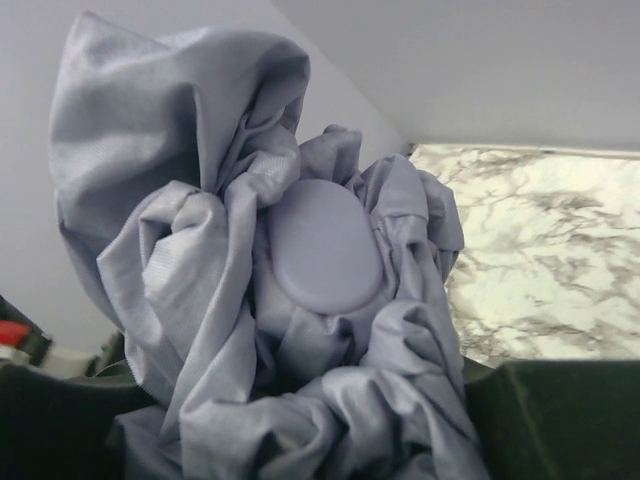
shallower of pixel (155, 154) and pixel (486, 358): Pixel (155, 154)
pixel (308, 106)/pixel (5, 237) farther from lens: Pixel (308, 106)
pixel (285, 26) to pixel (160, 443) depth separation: 0.697 m
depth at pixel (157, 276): 0.069 m
